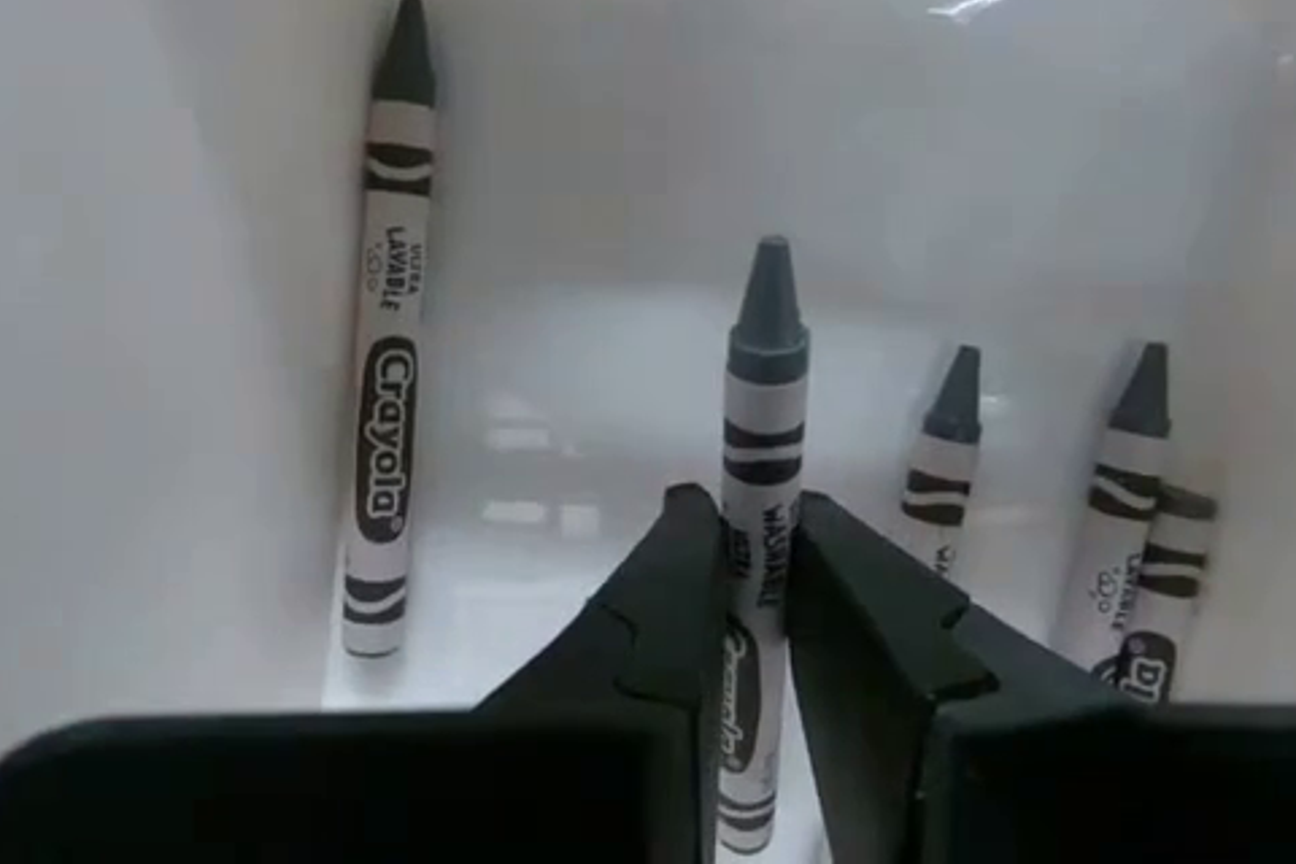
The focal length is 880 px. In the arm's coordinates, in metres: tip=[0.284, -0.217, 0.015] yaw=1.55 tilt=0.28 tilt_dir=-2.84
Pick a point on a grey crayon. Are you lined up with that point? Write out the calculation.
Grey crayon: at (765, 355)
Where the gripper would land: (767, 495)
Offset right in the picture ≈ 0.000 m
Offset up in the picture ≈ 0.022 m
Picture right, in the arm's axes = (cos(yaw), sin(yaw)) = (cos(1.55), sin(1.55)) = (0.021, 1.000)
Picture up, in the arm's axes = (-sin(yaw), cos(yaw)) = (-1.000, 0.021)
Move = offset right * picture right + offset up * picture up = 0.000 * (0.021, 1.000) + 0.022 * (-1.000, 0.021) = (-0.022, 0.000) m
New position = tip + move = (0.284, -0.217) + (-0.022, 0.000) = (0.262, -0.217) m
Distance to move = sqrt((-0.022)^2 + 0.000^2) = 0.022 m
Lined up (within 0.02 m)? 0.022 >= 0.02, so no
